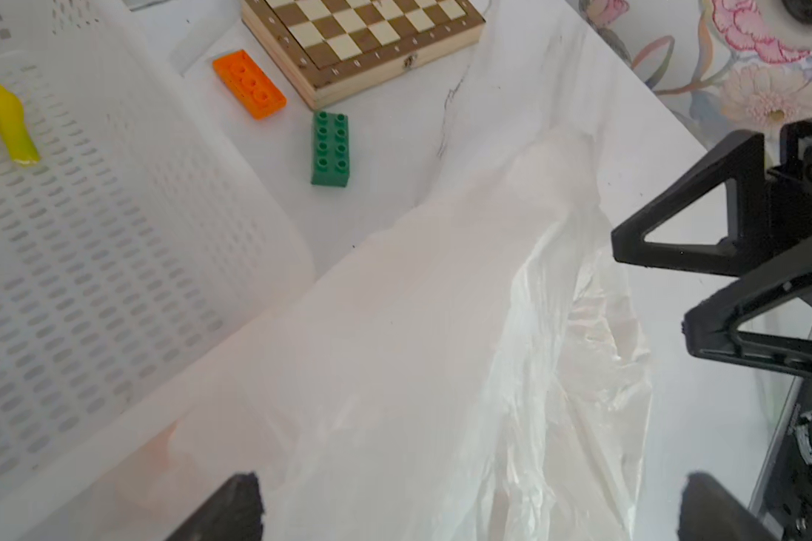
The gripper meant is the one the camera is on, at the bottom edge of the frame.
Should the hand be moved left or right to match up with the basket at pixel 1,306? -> Left.
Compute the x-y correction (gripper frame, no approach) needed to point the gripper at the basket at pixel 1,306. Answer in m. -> Left by 0.298m / down by 0.101m.
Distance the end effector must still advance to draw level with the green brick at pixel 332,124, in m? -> 0.389m.
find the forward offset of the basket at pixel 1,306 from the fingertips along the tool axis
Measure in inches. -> 8.1in.
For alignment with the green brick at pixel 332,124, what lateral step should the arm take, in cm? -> Left by 12.3cm.
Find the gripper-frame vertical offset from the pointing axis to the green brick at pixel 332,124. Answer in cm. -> Down by 4.4cm.
